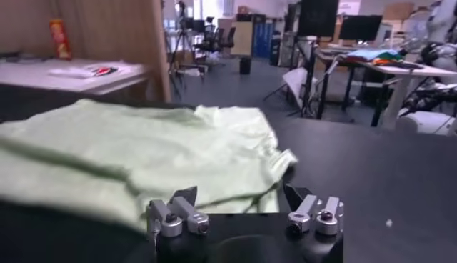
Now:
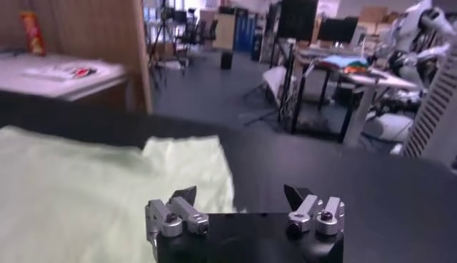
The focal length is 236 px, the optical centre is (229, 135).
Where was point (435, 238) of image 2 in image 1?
out of view
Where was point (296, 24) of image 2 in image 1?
[317, 19]
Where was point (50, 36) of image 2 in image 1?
[76, 42]
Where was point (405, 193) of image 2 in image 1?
out of view
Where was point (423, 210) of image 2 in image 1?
out of view
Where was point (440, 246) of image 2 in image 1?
out of view
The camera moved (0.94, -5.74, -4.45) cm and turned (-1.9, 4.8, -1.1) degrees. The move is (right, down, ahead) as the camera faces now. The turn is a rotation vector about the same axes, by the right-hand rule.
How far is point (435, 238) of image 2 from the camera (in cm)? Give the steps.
In image 1: out of view, so can't triangulate
Depth by eye ≈ 36.1 cm
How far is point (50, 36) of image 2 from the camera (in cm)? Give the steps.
In image 1: (76, 42)
Lens distortion: small
Corrected for the turn = (76, 42) rotated by (1.9, -4.8, 1.1) degrees = (46, 23)
Disparity in y = 23 - 36 = -13 px
Pixels from centre = 23 - 135 = -112 px
Depth = (focal length * move down - pixels from centre * move ahead) / disparity = (236 * (-5.74) - (-112) * (-4.45)) / (-13) = (-1354.64 - 498.4) / (-13) = -1853.04 / (-13) = 142.5 cm
